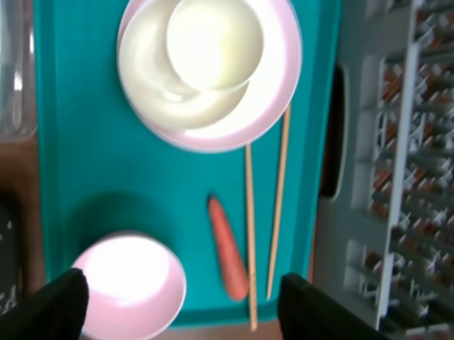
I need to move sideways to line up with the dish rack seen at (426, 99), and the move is 28.5 cm right.
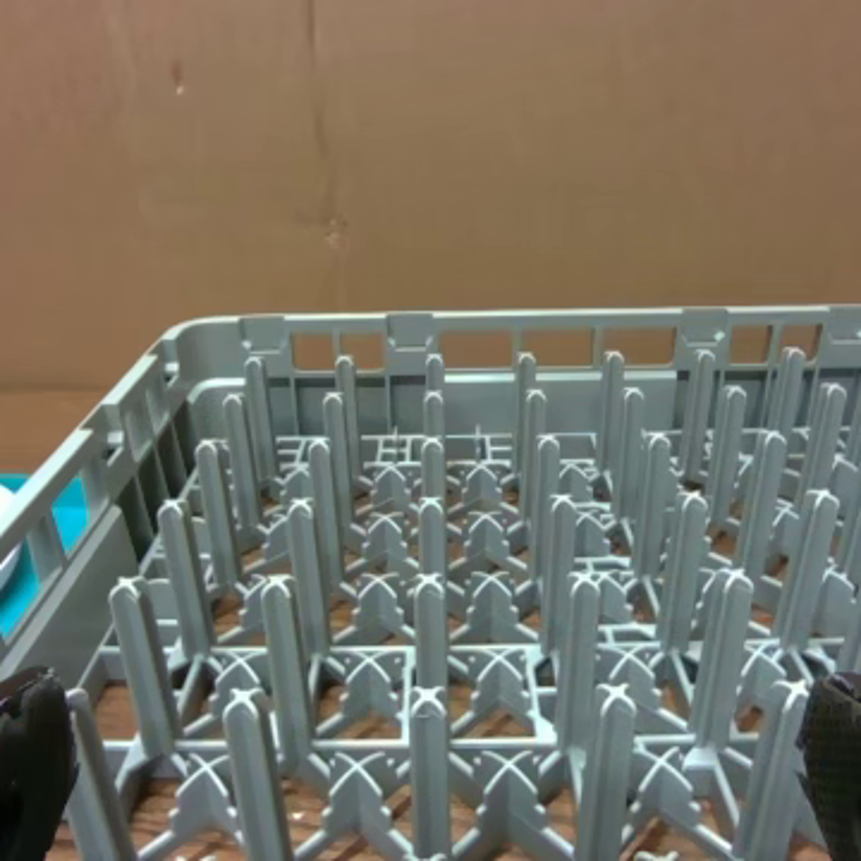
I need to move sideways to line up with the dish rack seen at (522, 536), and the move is 4.4 cm right.
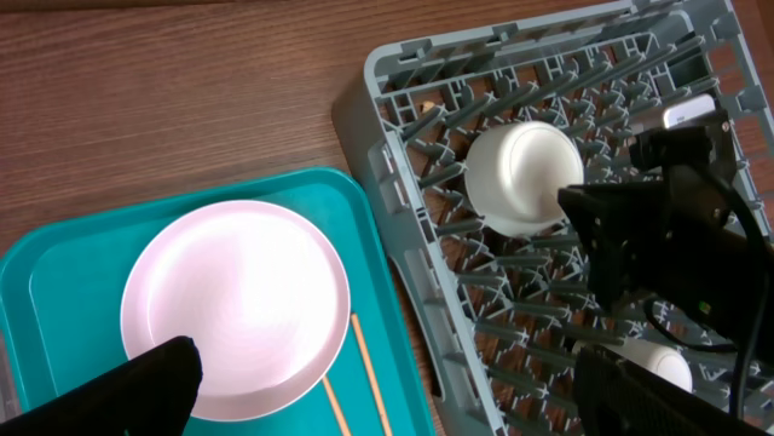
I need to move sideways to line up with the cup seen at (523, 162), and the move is 12.1 cm right.
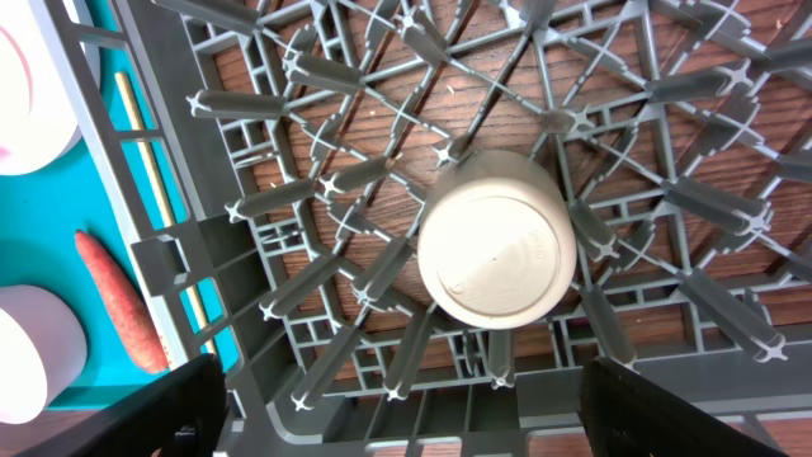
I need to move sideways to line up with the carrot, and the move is 22.3 cm left.
